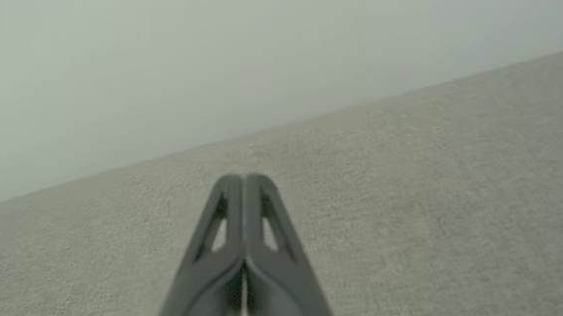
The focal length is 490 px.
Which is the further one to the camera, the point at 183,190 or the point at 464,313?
the point at 183,190

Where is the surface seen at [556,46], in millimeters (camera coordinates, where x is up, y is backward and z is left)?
(143, -647, -351)

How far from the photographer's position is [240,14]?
0.621m

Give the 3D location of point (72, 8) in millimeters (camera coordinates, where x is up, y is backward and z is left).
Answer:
(199, -616, 276)

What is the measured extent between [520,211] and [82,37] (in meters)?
0.570

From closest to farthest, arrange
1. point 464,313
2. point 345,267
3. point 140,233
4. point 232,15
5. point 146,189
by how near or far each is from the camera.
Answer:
point 464,313
point 345,267
point 140,233
point 146,189
point 232,15

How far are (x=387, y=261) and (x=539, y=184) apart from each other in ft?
0.348

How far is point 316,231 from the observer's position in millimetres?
314

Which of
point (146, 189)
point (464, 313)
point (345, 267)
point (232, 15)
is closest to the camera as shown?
point (464, 313)

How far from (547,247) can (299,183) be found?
170 mm

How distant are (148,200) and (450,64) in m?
0.445

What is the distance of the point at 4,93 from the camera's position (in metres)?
0.675

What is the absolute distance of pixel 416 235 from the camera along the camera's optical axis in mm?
289

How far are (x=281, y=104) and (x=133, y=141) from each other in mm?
229

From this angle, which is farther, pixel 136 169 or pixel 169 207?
pixel 136 169

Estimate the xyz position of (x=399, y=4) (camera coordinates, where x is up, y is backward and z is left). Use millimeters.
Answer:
(193, -619, -146)

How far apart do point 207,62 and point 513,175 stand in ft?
1.443

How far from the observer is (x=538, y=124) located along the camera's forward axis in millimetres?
360

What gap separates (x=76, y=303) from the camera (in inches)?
12.37

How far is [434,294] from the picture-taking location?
0.249 m

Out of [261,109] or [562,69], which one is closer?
[562,69]

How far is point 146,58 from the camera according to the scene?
64.9 centimetres

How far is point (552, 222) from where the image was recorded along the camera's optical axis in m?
0.271
